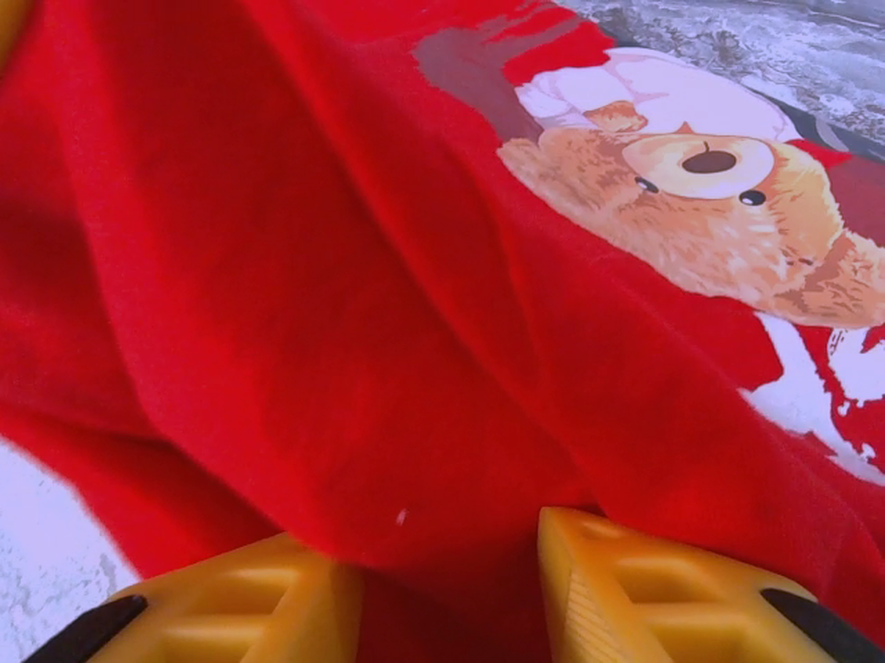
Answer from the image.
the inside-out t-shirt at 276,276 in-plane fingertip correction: Left: 0.025 metres and up: 0.046 metres.
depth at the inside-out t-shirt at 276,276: 0.077 metres.
